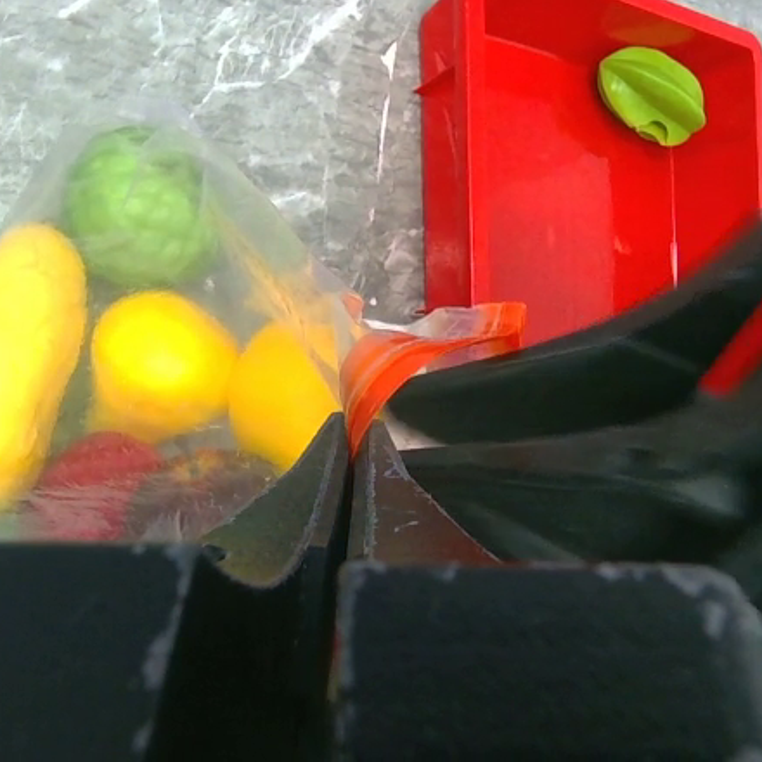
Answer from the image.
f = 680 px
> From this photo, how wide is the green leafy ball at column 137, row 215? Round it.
3 in
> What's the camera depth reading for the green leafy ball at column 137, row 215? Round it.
12 in
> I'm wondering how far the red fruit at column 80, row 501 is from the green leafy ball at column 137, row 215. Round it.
5 in
